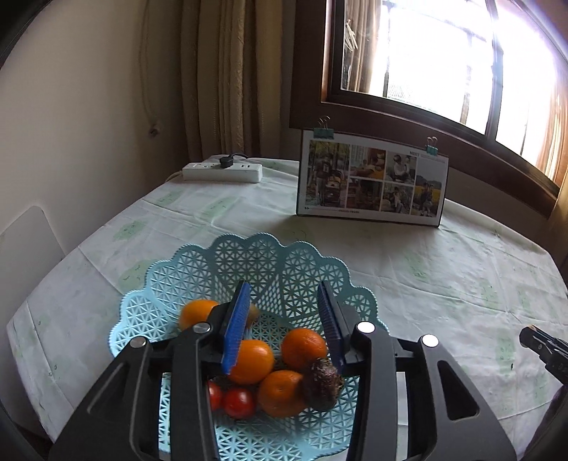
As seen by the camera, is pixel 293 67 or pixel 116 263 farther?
pixel 293 67

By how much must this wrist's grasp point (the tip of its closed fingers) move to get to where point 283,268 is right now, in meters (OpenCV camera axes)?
(0.002, 0.003, 0.094)

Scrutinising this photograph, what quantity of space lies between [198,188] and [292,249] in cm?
30.9

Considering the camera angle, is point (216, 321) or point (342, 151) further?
point (342, 151)

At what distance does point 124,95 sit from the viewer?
0.45 m

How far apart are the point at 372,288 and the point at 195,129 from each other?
30.97 inches

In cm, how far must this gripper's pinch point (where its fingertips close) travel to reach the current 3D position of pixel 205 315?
8.2

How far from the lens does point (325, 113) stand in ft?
2.29

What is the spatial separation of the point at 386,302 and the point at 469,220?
385 millimetres

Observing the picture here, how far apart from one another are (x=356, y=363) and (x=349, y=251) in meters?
0.25

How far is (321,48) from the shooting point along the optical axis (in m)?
0.55

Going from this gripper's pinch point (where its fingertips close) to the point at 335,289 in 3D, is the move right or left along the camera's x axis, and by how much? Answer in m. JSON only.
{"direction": "right", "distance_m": 0.050}

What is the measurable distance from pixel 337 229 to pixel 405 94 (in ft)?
2.72

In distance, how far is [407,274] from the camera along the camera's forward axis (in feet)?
0.86

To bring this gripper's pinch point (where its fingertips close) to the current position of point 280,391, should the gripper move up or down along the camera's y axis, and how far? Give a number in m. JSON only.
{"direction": "down", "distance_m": 0.075}

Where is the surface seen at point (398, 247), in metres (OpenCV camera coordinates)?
(0.182, 0.024, 0.307)

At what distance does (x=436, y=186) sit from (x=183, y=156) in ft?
2.81

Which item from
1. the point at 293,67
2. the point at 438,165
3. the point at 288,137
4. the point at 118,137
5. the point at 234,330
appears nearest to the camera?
the point at 234,330

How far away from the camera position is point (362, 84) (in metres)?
0.77

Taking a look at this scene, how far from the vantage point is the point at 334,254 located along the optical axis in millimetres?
293

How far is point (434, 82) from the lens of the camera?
23.55 inches

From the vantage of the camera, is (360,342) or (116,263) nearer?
(360,342)

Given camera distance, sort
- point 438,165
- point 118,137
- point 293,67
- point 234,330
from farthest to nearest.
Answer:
1. point 293,67
2. point 118,137
3. point 438,165
4. point 234,330

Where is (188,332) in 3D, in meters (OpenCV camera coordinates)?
(-0.035, 0.038, 0.071)

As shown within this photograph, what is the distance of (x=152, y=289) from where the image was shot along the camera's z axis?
17.4cm

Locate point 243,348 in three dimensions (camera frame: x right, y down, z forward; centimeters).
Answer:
(-2.9, 8.7, 14.6)

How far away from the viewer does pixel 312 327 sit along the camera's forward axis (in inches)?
7.63
